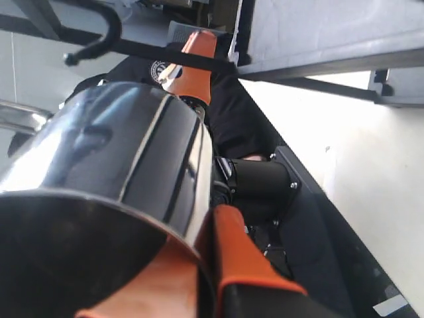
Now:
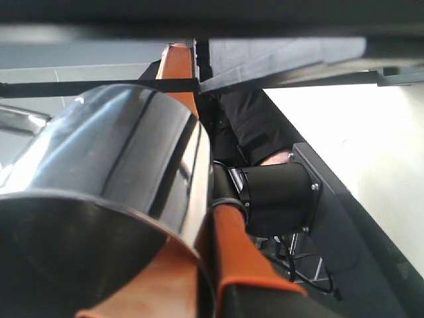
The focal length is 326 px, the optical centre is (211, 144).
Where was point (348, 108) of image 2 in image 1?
[337, 121]
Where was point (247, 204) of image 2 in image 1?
[233, 190]
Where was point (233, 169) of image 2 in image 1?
[222, 158]
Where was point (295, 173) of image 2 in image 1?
[277, 171]
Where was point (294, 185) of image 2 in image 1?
[275, 182]
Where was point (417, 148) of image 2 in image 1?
[396, 160]
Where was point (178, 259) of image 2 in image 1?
on the gripper
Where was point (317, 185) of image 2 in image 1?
[296, 184]
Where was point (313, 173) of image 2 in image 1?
[293, 174]
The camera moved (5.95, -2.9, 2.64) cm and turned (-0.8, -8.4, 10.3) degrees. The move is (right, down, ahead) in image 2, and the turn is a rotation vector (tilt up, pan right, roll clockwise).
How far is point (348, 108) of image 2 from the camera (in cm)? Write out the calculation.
In image 1: (337, 121)
Lens distortion: small
Without the rotation = (337, 121) rotated by (0.8, 8.4, -10.3) degrees = (388, 86)
Shift in x = 388 - 348 = 40 px
Pixels from centre = 388 - 211 = 177 px
Depth = (focal length × move right - pixels from centre × move ahead) / shift = (326 × 5.95 - 177 × 2.64) / 40 = (1939.7 - 467.28) / 40 = 1472.42 / 40 = 36.8 cm
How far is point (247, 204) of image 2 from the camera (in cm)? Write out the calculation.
In image 1: (233, 190)
Lens distortion: small
Without the rotation = (233, 190) rotated by (0.8, 8.4, -10.3) degrees = (289, 177)
Shift in x = 289 - 247 = 42 px
Pixels from centre = 289 - 211 = 78 px
Depth = (focal length × move right - pixels from centre × move ahead) / shift = (326 × 5.95 - 78 × 2.64) / 42 = (1939.7 - 205.92) / 42 = 1733.78 / 42 = 41.3 cm
